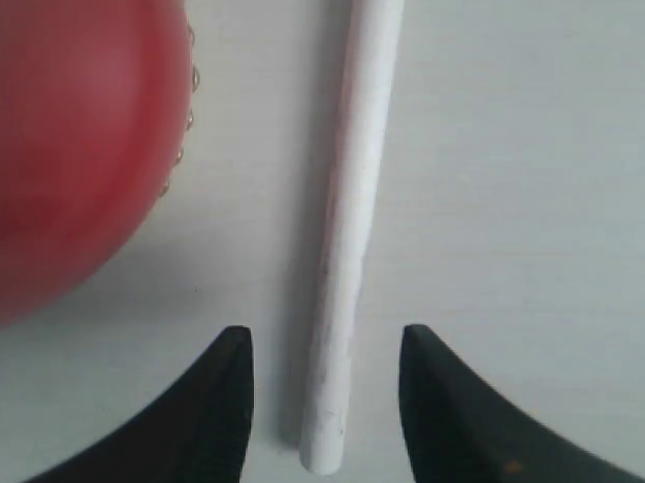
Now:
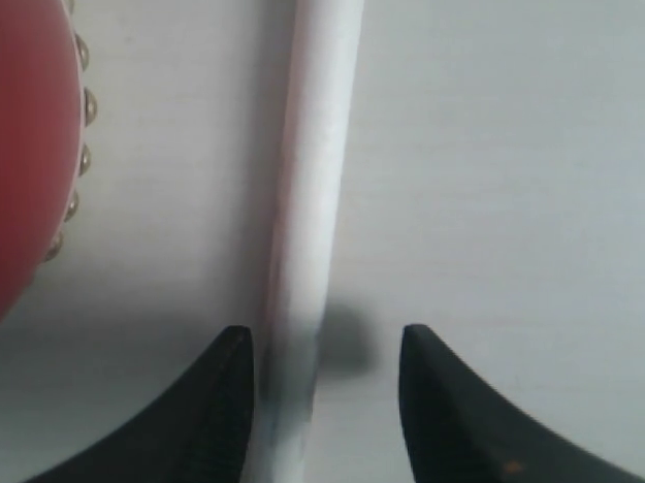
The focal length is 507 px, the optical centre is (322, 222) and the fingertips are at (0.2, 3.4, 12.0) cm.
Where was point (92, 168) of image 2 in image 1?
[194, 127]
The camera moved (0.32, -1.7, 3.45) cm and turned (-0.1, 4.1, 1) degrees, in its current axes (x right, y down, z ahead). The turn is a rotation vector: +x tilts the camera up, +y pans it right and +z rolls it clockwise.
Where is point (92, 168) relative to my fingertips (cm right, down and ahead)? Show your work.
Match in image 1: (194, 127)
Lens distortion: small
Without the rotation = (194, 127) rotated by (0.1, -4.1, -1) degrees = (153, 127)
Parallax in x = 153 - 92 = 61 px
Pixels from centre = 153 - 322 = -169 px
Depth = (focal length × move right - pixels from centre × move ahead) / parallax = (507 × 0.32 - (-169) × 3.45) / 61 = (162.24 - (-583.05)) / 61 = 745.29 / 61 = 12.2 cm
Right of the camera = (x - centre x) × depth / focal length = (92 - 322) × 12.2 / 507 = -5.5 cm
Down from the camera = (y - centre y) × depth / focal length = (168 - 222) × 12.2 / 507 = -1.3 cm
From the fingertips = (right, down, depth) - fingertips = (-5.5, -1.3, 12.2) - (0.2, 3.4, 12.0) = (-5.7, -4.7, 0.2) cm
Between the fingers? no
